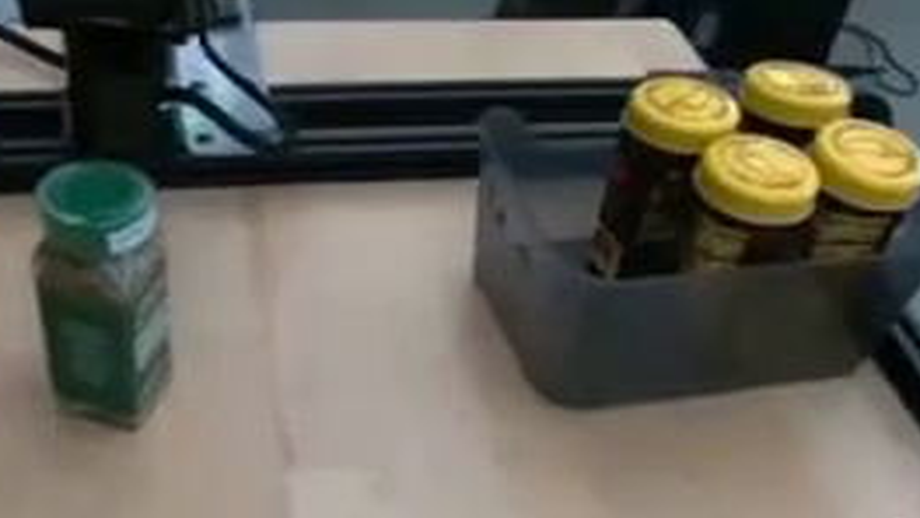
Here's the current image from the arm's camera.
Which side of the image centre has room free of the green-lidded jar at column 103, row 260, right or left?
(a) right (b) left
=> a
Moving sideways, through which edge could the green-lidded jar leave the frame after the shorter trip: right or left?
(a) right (b) left
=> b
